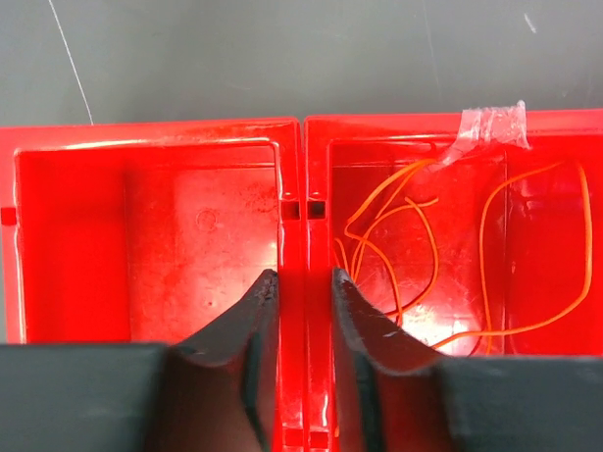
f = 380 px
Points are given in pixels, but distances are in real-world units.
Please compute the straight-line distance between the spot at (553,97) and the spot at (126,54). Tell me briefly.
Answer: 246 mm
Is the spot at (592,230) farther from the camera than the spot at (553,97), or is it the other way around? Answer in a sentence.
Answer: The spot at (553,97) lies farther out.
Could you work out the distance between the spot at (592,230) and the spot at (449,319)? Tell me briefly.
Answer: Looks like 93 mm.
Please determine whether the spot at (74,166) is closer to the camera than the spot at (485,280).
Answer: Yes
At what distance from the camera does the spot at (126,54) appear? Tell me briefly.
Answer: Approximately 225 mm.
